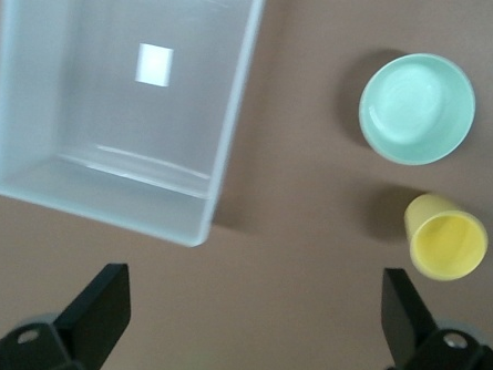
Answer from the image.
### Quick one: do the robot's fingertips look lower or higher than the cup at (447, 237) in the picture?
lower

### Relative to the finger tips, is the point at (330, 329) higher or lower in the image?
lower

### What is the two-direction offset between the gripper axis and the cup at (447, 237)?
right 7.9 in / down 3.7 in

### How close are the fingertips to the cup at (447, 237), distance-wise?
roughly 15.7 in

